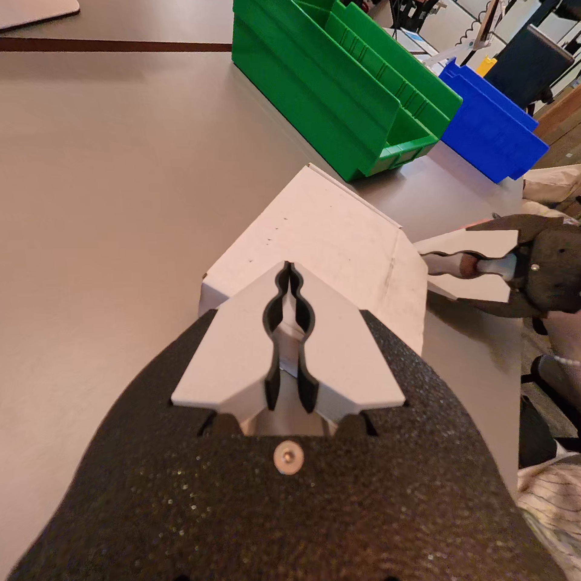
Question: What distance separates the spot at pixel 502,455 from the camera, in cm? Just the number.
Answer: 21.3

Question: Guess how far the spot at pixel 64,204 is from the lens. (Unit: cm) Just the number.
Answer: 17.4

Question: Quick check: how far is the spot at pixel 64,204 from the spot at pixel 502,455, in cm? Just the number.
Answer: 40.5

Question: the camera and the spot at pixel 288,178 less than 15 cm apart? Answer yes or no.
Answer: no

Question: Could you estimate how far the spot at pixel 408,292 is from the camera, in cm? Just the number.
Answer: 18.9

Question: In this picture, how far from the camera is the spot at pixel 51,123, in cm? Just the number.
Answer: 20.1

